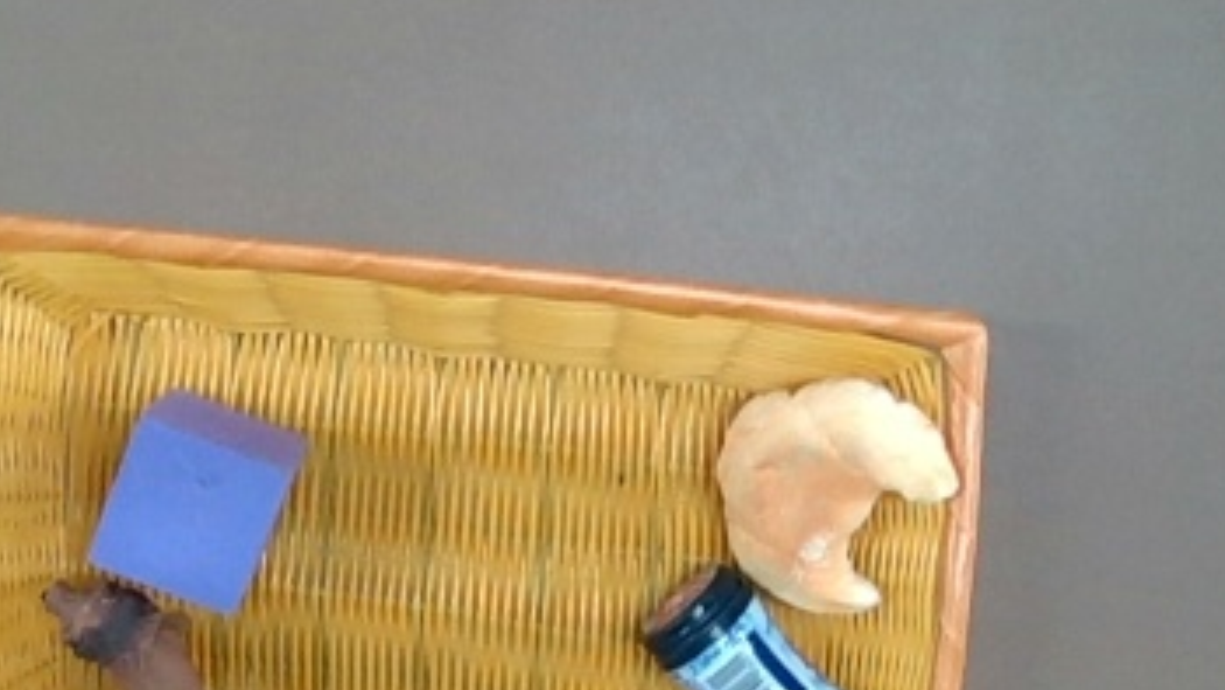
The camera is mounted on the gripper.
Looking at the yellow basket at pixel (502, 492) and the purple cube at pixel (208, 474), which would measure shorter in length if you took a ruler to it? The purple cube
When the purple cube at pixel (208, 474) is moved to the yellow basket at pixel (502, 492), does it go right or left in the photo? Right
